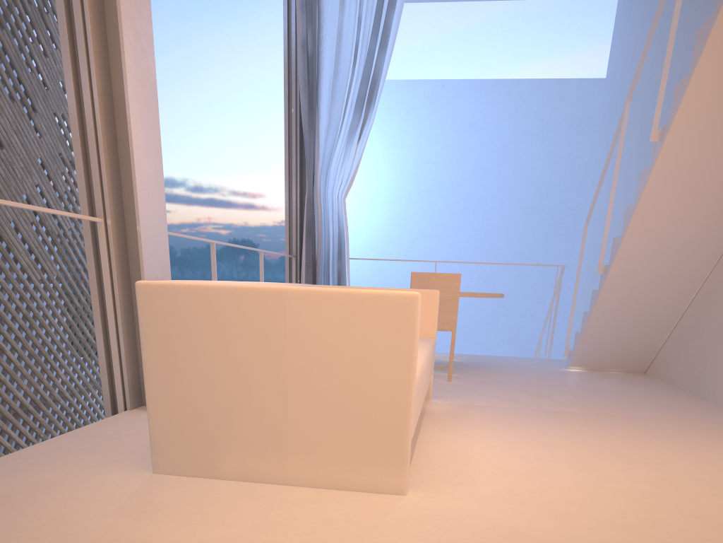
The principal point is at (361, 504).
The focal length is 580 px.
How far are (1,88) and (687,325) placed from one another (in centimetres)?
377

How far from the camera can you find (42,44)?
11.7 feet

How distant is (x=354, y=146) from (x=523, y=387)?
1697 millimetres

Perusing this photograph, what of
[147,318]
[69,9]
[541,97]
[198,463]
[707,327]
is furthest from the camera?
[541,97]

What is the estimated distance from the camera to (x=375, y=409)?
1.01 m

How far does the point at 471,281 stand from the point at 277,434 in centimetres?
862

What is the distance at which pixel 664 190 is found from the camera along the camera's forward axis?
6.23 feet

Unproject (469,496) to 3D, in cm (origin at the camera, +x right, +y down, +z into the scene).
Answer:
(20, -2, 107)

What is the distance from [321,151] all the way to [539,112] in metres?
6.62

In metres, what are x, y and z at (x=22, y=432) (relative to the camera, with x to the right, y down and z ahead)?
(-2.09, -0.45, 3.57)

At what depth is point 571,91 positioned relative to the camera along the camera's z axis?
7.82 meters

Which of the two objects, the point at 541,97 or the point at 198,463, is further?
the point at 541,97

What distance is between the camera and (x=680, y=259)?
7.07ft

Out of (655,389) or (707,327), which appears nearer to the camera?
(707,327)

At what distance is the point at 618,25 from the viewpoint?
13.4ft

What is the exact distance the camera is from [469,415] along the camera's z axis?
1.75 metres

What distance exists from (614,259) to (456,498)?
5.44ft

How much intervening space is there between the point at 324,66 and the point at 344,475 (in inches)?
111

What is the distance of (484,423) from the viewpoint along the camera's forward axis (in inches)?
64.9

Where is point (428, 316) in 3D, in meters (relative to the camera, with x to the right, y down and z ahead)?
(0.21, -0.60, 1.85)

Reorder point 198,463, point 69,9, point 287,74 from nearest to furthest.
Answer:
1. point 198,463
2. point 69,9
3. point 287,74

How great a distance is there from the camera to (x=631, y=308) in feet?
7.99

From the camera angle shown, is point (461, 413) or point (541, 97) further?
point (541, 97)
